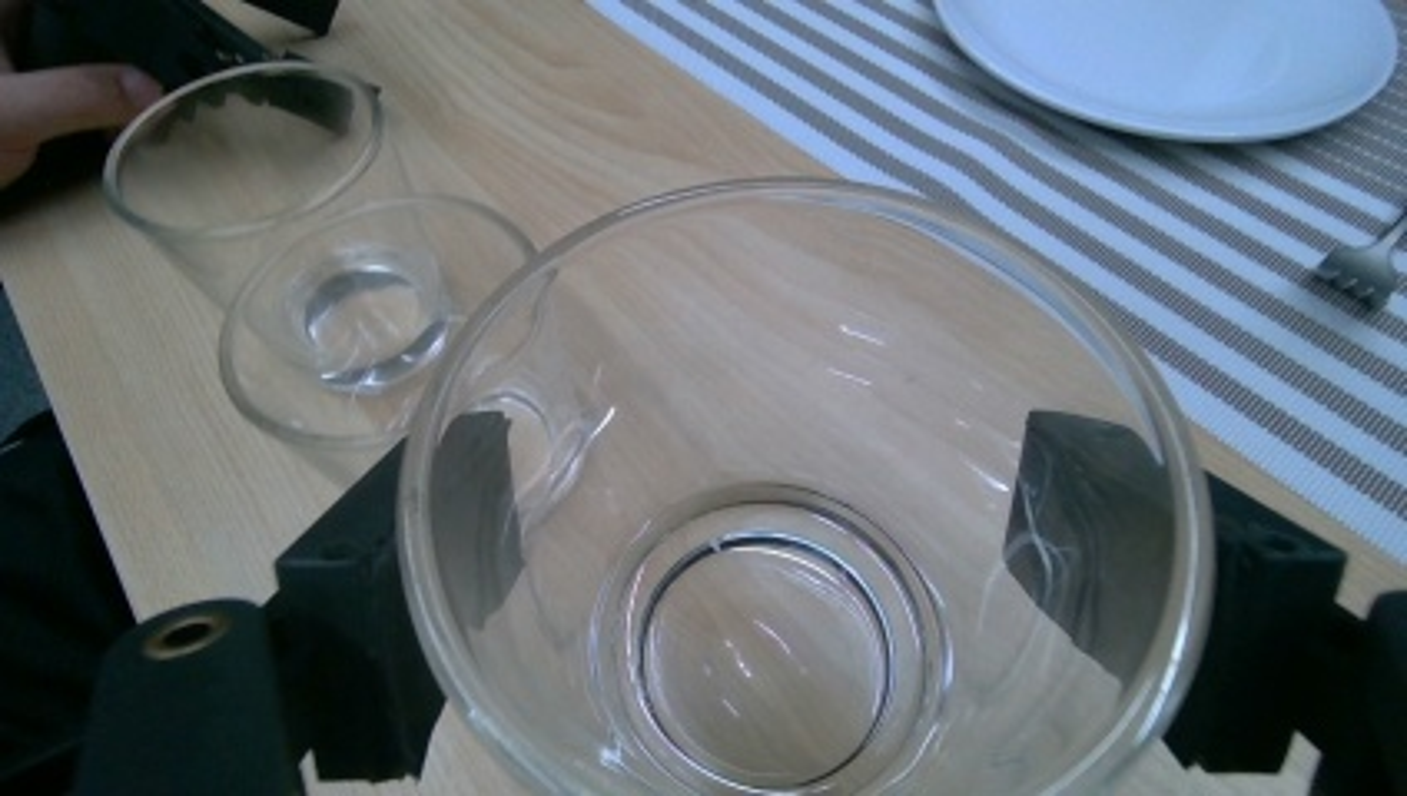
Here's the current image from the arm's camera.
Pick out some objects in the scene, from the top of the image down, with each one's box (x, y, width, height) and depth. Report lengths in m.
1. white plate: [936, 0, 461, 143], 0.326 m
2. striped placemat: [594, 0, 813, 564], 0.274 m
3. metal fork: [1317, 209, 90, 99], 0.259 m

